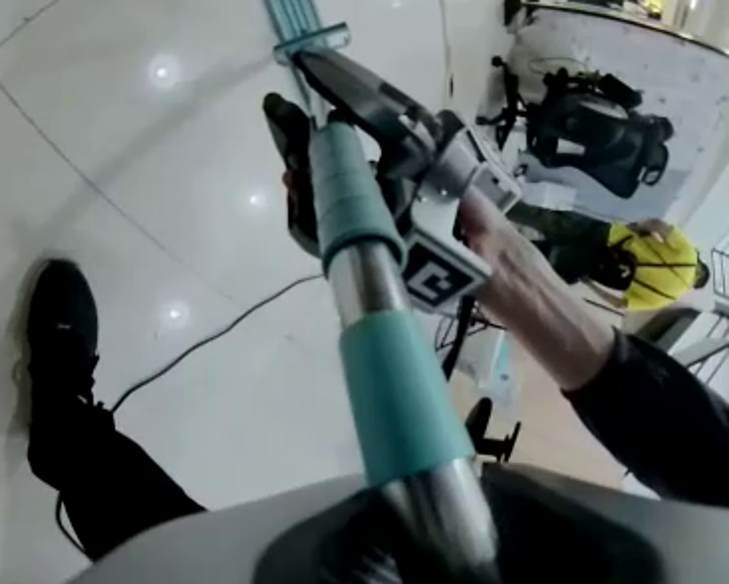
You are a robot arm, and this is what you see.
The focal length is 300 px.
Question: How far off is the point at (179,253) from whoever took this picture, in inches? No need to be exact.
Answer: 20 in

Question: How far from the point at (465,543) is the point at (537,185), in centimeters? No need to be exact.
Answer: 326 cm

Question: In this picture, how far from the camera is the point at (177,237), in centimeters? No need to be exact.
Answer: 50 cm

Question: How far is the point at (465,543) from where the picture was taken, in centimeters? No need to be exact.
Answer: 6 cm

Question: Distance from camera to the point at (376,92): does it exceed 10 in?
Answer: no

